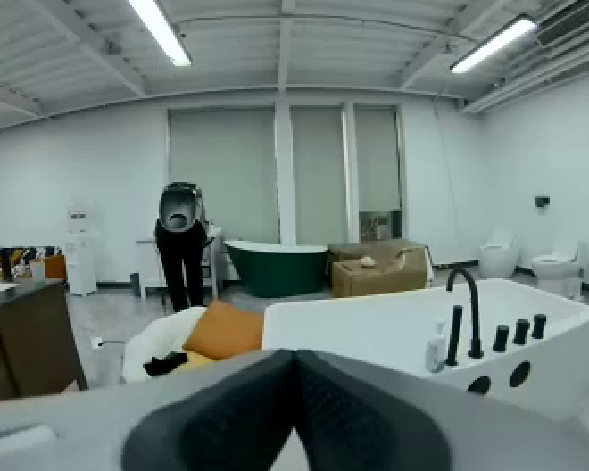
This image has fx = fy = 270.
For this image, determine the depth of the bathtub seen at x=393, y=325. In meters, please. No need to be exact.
1.40 meters or so.
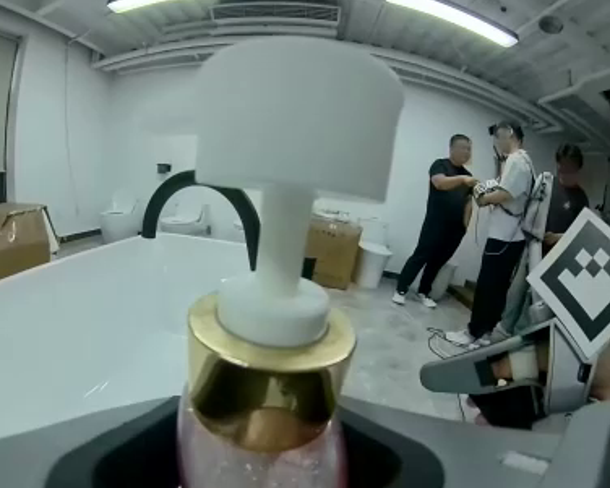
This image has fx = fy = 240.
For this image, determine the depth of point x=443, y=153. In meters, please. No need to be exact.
3.08 meters or so.
